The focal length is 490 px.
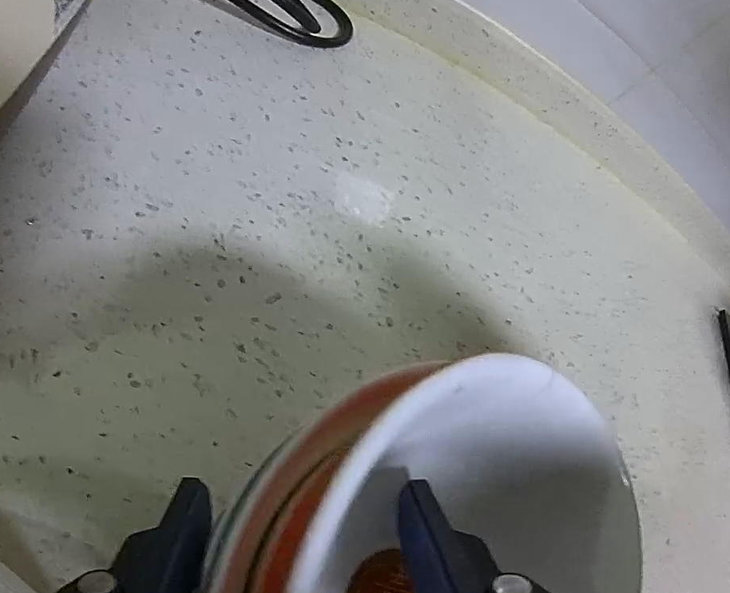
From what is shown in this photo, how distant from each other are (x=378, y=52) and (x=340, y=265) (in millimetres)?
153

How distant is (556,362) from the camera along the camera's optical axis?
215 mm

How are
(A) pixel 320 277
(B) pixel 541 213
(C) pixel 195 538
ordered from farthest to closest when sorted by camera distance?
1. (B) pixel 541 213
2. (A) pixel 320 277
3. (C) pixel 195 538

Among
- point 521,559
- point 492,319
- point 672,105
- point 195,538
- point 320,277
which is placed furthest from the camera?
point 672,105

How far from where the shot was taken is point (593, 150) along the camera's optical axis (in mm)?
340

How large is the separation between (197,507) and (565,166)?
302 mm

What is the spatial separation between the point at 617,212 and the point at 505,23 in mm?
152

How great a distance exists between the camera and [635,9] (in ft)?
0.81

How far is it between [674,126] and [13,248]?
1.381ft

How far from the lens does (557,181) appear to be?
11.35 inches

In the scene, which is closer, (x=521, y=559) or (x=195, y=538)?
(x=195, y=538)

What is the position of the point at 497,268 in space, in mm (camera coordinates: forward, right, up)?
(220, 61, 14)

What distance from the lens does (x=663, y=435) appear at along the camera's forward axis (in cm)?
24.5

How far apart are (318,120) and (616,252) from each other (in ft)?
0.68

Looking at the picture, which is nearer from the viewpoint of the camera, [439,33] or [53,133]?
[53,133]

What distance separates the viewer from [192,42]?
19.5 centimetres

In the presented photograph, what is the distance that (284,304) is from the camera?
160mm

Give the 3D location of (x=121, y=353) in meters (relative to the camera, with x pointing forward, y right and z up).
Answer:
(0.128, -0.069, -0.015)

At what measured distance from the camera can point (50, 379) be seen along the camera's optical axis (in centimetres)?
11.4

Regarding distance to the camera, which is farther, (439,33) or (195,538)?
(439,33)

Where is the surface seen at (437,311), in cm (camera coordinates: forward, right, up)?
(19.0, 2.8, -0.5)

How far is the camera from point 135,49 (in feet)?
0.59

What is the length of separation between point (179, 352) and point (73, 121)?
99mm
